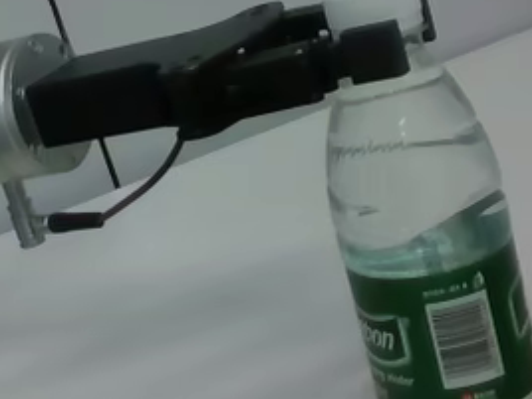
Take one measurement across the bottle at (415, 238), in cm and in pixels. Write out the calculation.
Actual size ≈ 5.7 cm
Endpoints: (342, 254), (509, 218)
Apparent size = sqrt((509 - 342)^2 + (254 - 218)^2) = 171 px
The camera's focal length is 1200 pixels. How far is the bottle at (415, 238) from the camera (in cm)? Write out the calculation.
Depth = focal length * actual size / apparent size = 1200 * 5.7 / 171 = 40.0 cm
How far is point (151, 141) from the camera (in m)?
0.85
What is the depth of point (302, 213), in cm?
69.4
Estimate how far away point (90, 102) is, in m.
0.44
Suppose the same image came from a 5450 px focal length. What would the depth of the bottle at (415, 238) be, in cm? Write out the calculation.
Depth = focal length * actual size / apparent size = 5450 * 5.7 / 171 = 181.7 cm
